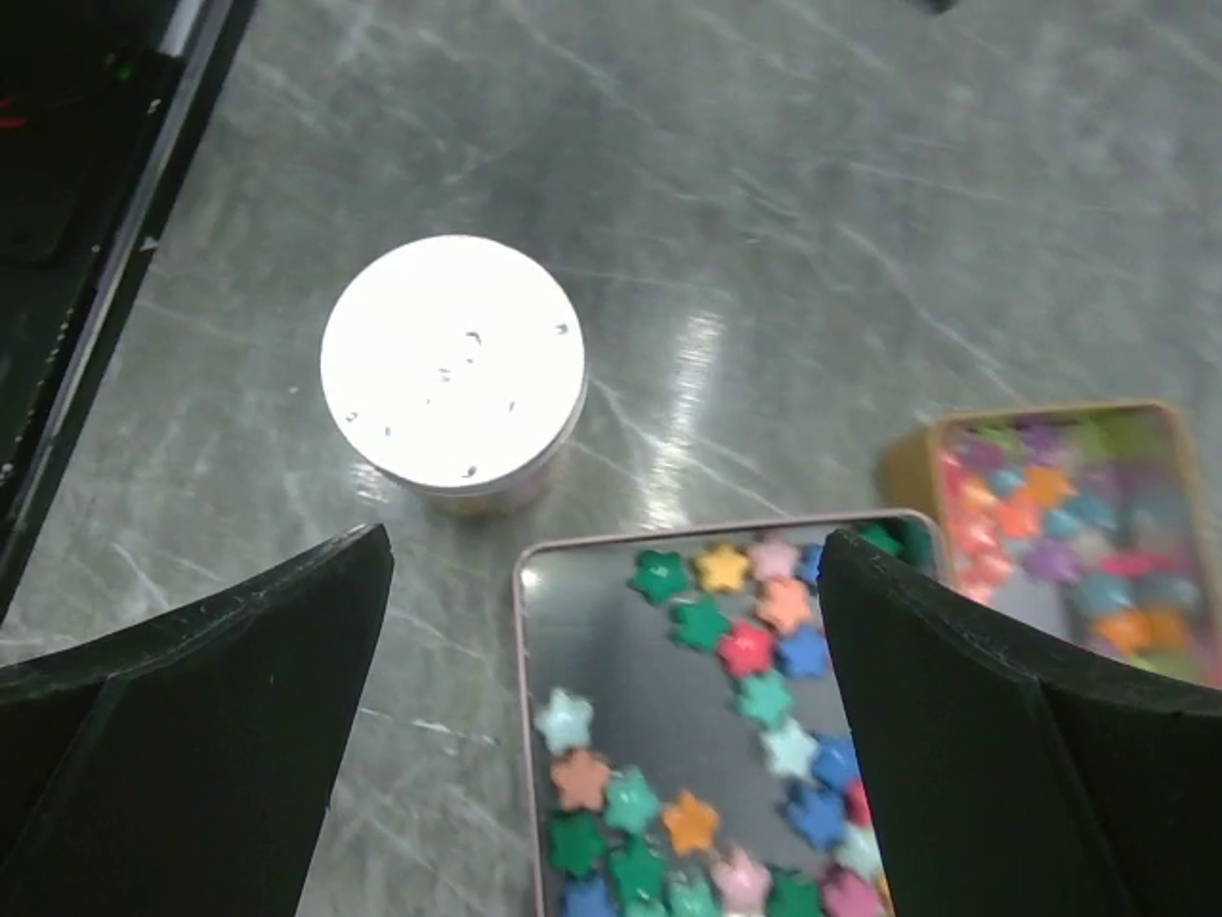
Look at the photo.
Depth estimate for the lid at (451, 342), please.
0.243 m.

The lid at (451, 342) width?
0.083 m.

